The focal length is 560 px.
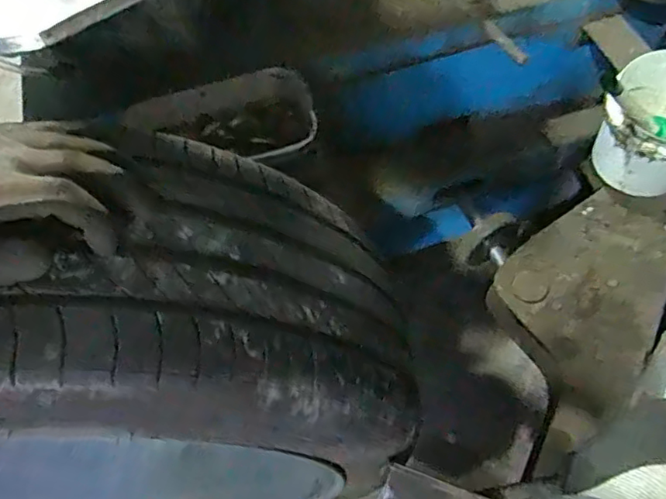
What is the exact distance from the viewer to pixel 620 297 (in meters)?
0.646

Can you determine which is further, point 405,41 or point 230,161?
point 405,41

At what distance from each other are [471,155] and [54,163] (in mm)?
556

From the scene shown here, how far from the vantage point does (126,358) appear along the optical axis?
336 mm

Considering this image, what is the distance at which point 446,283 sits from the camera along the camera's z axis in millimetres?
990

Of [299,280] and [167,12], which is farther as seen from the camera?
[167,12]

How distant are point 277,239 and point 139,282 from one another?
0.116m

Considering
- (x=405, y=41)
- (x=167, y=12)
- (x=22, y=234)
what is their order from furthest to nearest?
(x=405, y=41) > (x=167, y=12) > (x=22, y=234)

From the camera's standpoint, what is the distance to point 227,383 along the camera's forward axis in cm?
36.0

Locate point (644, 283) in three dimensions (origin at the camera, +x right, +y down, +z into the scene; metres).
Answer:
(0.359, 0.040, 0.650)

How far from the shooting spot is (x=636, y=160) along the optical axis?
60.7 centimetres

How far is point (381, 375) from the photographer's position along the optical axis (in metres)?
0.463

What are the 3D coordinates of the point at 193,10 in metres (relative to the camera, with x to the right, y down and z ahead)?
(-0.128, -0.219, 0.519)

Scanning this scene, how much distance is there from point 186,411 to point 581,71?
0.658 m

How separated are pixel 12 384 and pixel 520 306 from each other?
52.7 cm

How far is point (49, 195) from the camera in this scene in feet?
1.074

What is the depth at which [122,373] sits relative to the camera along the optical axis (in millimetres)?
333

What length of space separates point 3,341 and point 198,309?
4.39 inches

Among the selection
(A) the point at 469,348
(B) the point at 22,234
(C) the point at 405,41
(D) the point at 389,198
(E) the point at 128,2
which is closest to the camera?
(B) the point at 22,234

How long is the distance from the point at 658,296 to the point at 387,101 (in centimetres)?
38.5

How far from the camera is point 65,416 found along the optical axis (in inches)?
13.11

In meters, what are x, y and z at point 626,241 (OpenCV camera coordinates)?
(0.357, -0.010, 0.686)

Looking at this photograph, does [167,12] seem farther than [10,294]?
Yes
